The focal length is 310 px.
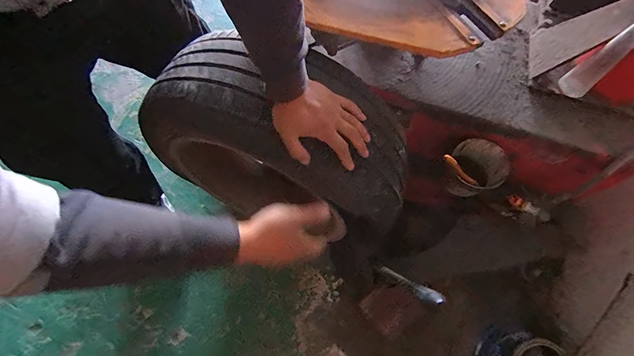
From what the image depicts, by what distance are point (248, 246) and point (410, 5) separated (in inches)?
18.81

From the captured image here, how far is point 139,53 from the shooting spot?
633mm

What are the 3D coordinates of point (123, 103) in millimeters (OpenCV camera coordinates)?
(-782, -299, 1242)

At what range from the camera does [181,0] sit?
64.0cm

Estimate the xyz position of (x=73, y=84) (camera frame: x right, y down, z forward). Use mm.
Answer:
(-453, -173, 572)

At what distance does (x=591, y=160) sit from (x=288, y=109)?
2.117 ft

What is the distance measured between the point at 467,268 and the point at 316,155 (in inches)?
23.76

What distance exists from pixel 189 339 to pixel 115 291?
0.273m

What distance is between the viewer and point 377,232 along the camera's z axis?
670 mm

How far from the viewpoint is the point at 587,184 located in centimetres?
67.3

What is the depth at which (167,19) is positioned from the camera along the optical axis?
0.617 meters

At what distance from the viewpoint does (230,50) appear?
1.794ft

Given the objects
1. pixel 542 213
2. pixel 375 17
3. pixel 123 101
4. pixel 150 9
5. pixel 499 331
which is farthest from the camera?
pixel 123 101

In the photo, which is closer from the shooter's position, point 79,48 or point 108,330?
point 79,48

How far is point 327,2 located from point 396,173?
33.4 centimetres

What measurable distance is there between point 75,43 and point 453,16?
0.672m

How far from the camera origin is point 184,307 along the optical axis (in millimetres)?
966

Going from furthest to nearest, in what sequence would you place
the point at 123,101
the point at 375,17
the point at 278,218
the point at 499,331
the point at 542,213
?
the point at 123,101
the point at 499,331
the point at 542,213
the point at 375,17
the point at 278,218

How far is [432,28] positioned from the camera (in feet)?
1.679

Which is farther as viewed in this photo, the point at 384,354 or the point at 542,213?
the point at 384,354

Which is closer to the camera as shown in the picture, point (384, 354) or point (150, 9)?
point (150, 9)

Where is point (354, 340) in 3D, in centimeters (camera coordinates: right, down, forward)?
(11.4, 49.2, 93.3)

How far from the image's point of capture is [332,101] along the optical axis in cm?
49.4
